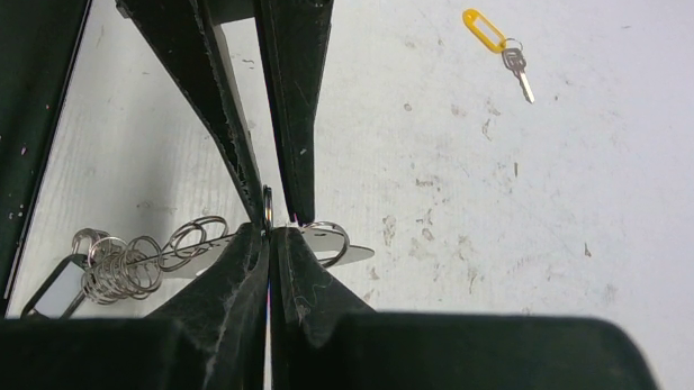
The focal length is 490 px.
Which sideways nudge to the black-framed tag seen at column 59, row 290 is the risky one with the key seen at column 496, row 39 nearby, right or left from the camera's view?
right

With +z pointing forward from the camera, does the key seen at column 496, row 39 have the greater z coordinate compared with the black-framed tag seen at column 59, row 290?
yes

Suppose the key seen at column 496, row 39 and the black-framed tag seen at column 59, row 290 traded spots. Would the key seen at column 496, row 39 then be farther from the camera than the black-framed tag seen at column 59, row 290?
no

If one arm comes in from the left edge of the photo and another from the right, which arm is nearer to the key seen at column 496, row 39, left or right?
right

